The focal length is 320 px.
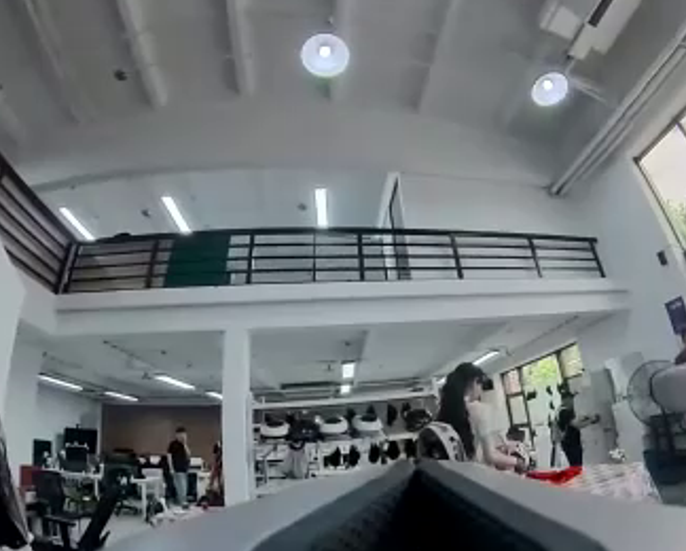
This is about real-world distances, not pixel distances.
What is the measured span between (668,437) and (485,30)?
6.12 meters

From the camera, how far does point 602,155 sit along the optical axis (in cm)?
381.6

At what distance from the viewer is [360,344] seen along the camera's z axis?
447.1 centimetres

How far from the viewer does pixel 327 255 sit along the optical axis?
410.7 cm

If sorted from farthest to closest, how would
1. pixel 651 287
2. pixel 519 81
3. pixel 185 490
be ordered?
pixel 185 490
pixel 519 81
pixel 651 287

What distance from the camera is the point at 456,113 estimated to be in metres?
4.87

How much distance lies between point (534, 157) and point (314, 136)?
3.86 meters

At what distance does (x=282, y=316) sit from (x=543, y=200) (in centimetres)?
458.5

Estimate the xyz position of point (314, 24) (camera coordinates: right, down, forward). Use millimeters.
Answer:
(-539, -3564, 4007)

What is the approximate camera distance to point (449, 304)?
3503mm

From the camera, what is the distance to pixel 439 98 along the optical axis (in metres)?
4.68

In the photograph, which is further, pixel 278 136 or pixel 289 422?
pixel 278 136

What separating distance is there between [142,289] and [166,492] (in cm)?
447.3

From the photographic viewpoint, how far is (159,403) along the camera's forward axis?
260.24 inches

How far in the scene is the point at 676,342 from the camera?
2696mm

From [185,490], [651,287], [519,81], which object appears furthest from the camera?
[185,490]

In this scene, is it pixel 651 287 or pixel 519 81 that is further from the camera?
pixel 519 81

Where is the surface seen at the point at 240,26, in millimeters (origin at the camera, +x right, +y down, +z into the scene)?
(-1544, -3422, 3878)

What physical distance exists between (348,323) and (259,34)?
4.30 metres

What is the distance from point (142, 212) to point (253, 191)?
2.46 meters

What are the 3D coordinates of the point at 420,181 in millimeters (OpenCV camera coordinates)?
(1176, -1497, 4820)

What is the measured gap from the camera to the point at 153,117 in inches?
189.20

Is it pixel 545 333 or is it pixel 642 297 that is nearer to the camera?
pixel 642 297
